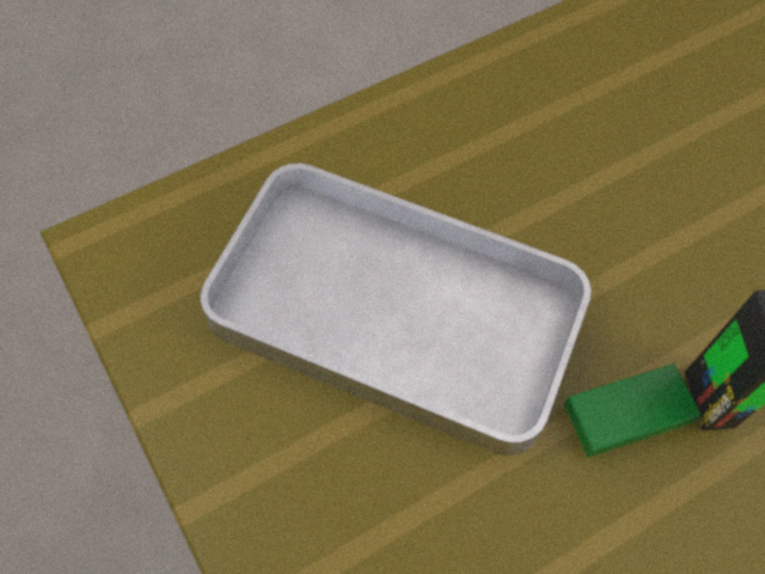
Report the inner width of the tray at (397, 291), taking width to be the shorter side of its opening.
0.103 m

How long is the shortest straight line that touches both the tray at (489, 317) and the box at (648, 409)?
0.007 m

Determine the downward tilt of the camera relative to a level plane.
62 degrees

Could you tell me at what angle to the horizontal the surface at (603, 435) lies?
0 degrees

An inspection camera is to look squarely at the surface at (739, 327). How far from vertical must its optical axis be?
90 degrees

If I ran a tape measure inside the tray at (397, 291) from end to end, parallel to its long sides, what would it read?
0.185 m

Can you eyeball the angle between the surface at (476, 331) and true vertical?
90 degrees

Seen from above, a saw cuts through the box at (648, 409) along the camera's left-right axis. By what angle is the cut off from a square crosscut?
69 degrees

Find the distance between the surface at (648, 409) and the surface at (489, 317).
0.096 m

